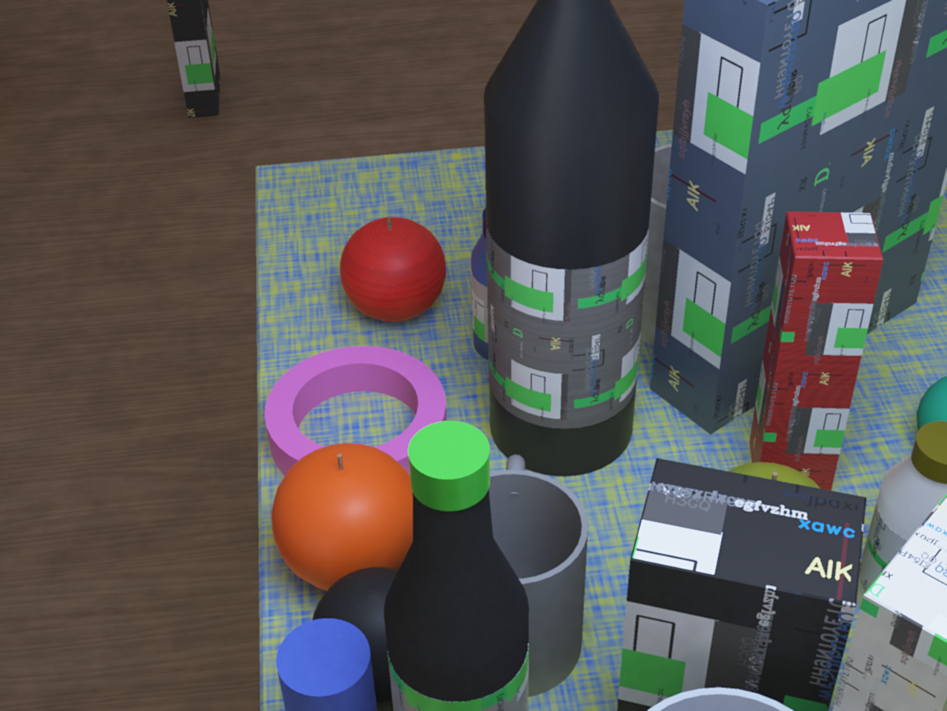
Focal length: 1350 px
Q: Compare the depth of the box at 815,340 and the bottle at 455,588. Which is farther?
A: The box.
Q: How far from the camera would you say the surface at 99,666 is, in cm?
A: 146.0 cm.
Q: Identify the one closer to the camera: the surface at 464,661 or the surface at 225,475.
A: The surface at 464,661.
Q: If I'm looking through this camera, how far away is the surface at 39,299, in cm?
A: 193.6 cm.
Q: how far away is the surface at 492,178 from the camera in this shot
(in cm)
A: 69.3 cm.
Q: Depth estimate for the surface at 207,378, please. (in cm)
A: 180.3 cm.
